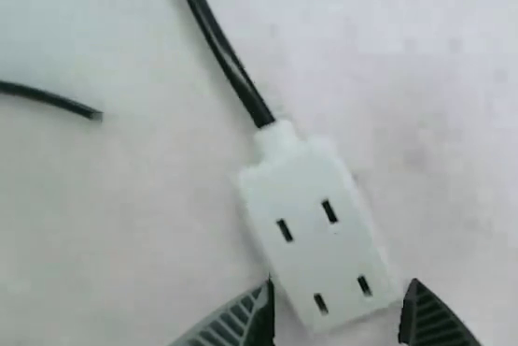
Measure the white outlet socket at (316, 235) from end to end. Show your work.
True size ≈ 5.7 cm
Edge pixels: (266, 128), (355, 319)
Size in the image = sqrt((355 - 266)^2 + (319 - 128)^2) = 211 px
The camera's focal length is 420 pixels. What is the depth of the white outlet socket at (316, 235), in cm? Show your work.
Distance = focal length * true size / size in the image = 420 * 5.7 / 211 = 11.3 cm
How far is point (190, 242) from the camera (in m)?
0.123
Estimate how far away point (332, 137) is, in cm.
11.3
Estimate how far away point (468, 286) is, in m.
0.122
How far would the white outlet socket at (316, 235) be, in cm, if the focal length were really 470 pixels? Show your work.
Distance = focal length * true size / size in the image = 470 * 5.7 / 211 = 12.7 cm
